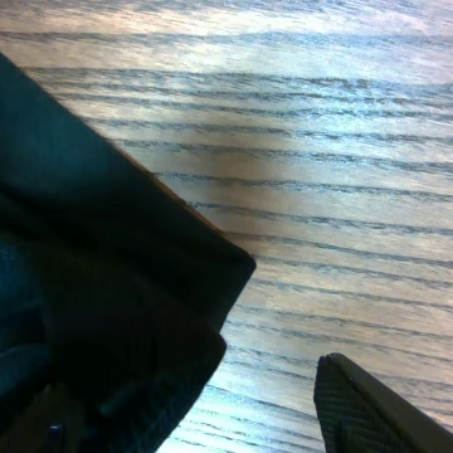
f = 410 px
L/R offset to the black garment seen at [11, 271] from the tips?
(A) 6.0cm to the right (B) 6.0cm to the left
B
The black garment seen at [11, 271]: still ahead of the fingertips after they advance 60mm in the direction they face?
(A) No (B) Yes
A
